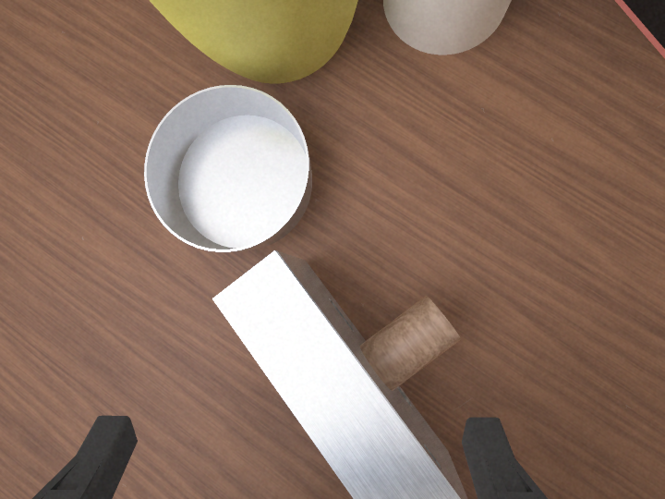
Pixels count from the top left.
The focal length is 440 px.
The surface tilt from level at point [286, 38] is 87°.
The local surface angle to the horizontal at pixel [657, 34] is 90°.
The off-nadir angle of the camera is 7°.
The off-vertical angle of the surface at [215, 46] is 4°.
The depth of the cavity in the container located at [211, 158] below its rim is 2.7 cm.
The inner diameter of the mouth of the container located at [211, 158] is 7.4 cm.
